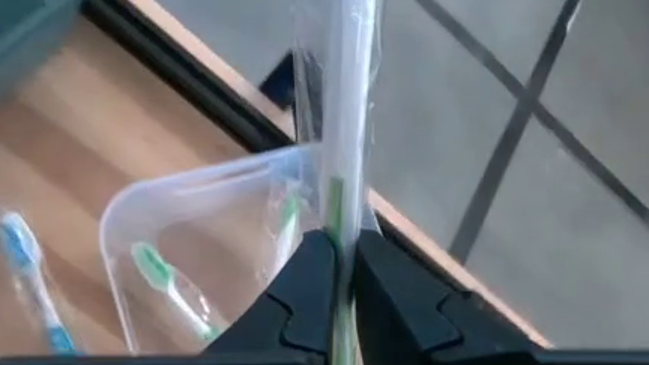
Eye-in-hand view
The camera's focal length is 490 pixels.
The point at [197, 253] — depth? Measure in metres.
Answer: 0.295
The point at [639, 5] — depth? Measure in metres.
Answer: 2.421
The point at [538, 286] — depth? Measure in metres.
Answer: 1.624
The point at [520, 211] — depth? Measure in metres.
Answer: 1.674
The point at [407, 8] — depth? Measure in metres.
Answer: 1.667
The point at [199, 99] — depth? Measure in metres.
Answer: 0.318
